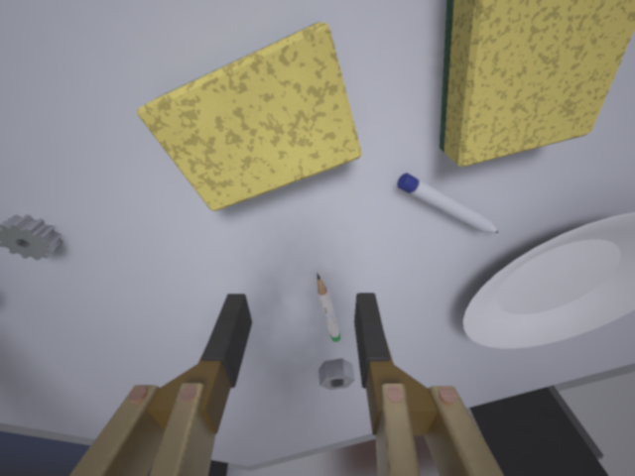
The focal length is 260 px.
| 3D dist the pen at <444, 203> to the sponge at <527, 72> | 7.8cm |
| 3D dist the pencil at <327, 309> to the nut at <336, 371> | 11.9cm |
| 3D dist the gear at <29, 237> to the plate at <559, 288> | 43.3cm |
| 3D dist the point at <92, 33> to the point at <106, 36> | 0.5cm |
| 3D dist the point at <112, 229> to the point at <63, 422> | 42.5cm |
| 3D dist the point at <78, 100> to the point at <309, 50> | 11.9cm |
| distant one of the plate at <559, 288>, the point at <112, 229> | The plate at <559, 288> |
